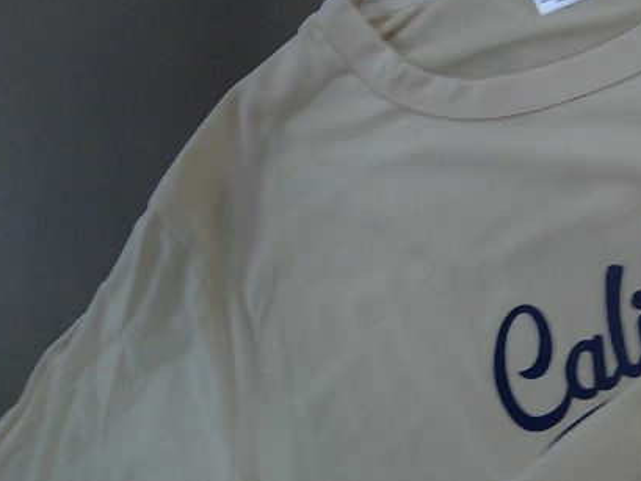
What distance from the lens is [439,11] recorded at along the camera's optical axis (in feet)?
1.035

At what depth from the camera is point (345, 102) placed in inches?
12.87

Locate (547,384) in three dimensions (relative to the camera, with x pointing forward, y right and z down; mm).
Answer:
(279, 89, 56)

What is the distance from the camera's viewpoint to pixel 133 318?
35.4 cm

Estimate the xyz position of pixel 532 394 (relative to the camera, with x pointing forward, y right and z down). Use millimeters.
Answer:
(281, 83, 60)

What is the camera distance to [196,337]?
0.341 m

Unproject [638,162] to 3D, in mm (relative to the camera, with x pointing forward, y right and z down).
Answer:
(278, 125, -31)

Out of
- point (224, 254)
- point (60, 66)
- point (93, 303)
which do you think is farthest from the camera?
point (60, 66)

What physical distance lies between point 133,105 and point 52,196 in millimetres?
64

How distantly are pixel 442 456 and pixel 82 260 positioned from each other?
7.91 inches

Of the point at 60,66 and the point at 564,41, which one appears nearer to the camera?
the point at 564,41

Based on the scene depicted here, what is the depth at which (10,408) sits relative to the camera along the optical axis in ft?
1.231

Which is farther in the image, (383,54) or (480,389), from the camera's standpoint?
(383,54)

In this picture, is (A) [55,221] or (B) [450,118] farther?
(A) [55,221]

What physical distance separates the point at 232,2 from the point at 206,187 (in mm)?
92

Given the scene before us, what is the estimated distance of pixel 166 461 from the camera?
1.112 ft

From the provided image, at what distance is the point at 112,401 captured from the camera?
353 mm

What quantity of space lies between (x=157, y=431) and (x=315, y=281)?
10.4 centimetres

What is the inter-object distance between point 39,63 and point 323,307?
8.26 inches

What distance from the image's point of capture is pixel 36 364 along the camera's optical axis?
0.373 metres

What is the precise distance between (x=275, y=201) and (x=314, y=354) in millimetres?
72

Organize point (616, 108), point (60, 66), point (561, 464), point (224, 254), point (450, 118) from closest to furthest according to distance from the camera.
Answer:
point (561, 464), point (616, 108), point (450, 118), point (224, 254), point (60, 66)

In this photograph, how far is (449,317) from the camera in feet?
0.978
